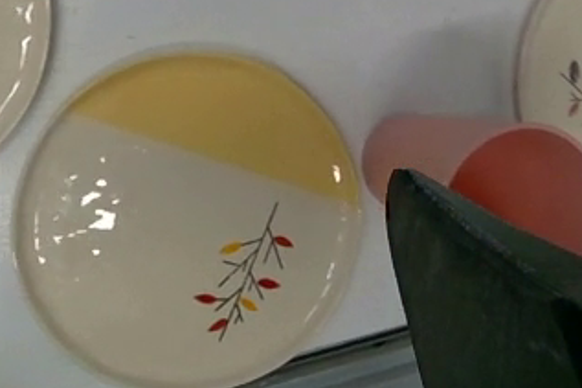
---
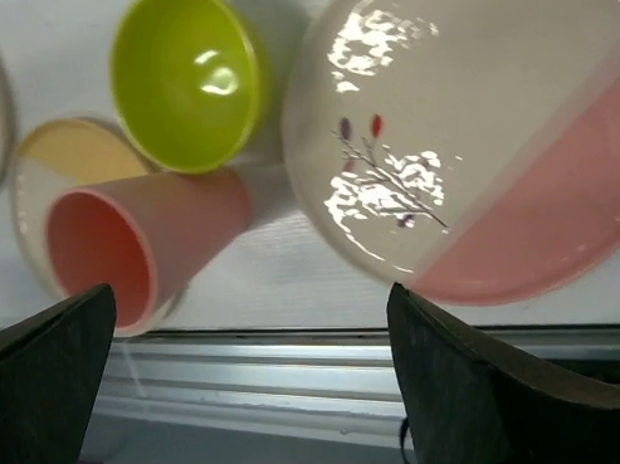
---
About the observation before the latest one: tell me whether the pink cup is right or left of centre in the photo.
right
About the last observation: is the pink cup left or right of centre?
left
